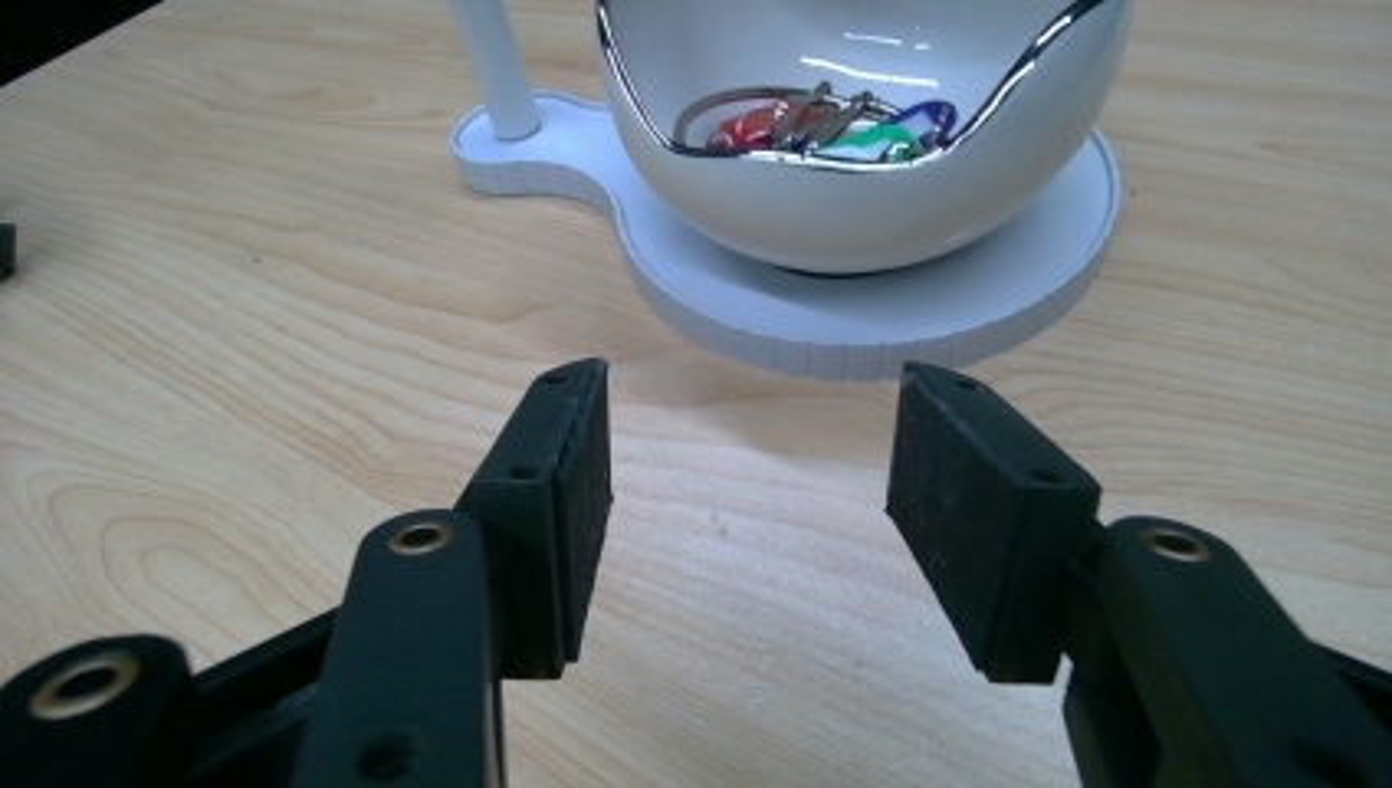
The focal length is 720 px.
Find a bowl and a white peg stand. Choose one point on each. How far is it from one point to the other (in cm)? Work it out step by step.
Bowl: at (911, 165), depth ~ 15.4 cm
White peg stand: at (943, 310), depth ~ 20.1 cm
Difference in the image plane ~ 3.5 cm
Depth difference = 20.1 - 15.4 = 4.7 cm
Distance = sqrt(difference in the image plane**2 + depth difference**2) = sqrt(3.5**2 + 4.7**2) = 5.9 cm
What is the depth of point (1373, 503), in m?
0.16
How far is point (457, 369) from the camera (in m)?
0.23
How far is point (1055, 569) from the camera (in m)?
0.07
